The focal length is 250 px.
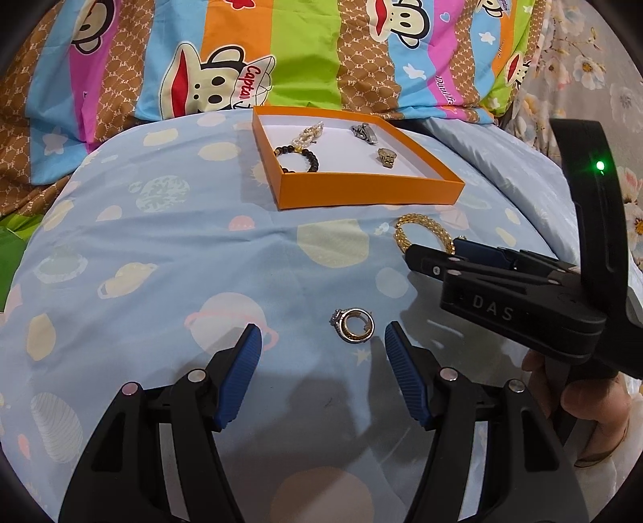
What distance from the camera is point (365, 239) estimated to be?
0.183m

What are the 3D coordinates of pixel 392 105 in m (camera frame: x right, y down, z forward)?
(0.150, -0.328, 0.430)

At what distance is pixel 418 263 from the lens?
16.3 cm

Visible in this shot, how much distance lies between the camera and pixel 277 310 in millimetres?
135

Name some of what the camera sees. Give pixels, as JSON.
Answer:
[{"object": "ring", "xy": [354, 325]}]

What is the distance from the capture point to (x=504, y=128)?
78.5 cm

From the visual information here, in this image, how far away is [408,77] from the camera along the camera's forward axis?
17.08 inches

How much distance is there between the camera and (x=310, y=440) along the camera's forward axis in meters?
0.093

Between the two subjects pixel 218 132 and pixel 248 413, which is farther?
pixel 218 132

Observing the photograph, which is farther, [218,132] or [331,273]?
[218,132]

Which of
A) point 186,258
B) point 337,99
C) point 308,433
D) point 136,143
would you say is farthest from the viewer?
point 337,99

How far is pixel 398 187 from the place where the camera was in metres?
0.208

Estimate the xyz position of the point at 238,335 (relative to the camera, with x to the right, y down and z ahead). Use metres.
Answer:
(-0.043, 0.039, 0.121)

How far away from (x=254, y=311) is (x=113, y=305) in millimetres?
93

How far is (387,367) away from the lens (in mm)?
123

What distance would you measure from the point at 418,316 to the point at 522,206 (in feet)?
1.119

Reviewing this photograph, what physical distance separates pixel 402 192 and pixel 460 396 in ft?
0.622

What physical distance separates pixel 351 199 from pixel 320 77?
36.8 centimetres
